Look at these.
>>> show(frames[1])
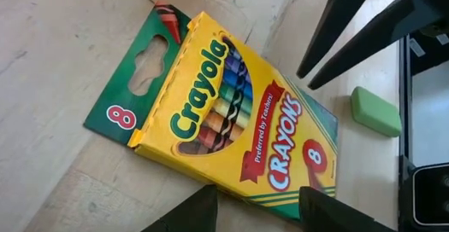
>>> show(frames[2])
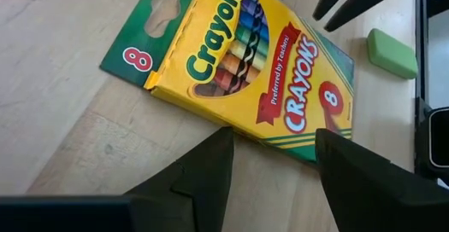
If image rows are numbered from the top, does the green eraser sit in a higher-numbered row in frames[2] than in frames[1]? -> No.
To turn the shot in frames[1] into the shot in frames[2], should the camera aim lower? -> Yes.
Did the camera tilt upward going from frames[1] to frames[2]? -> No.
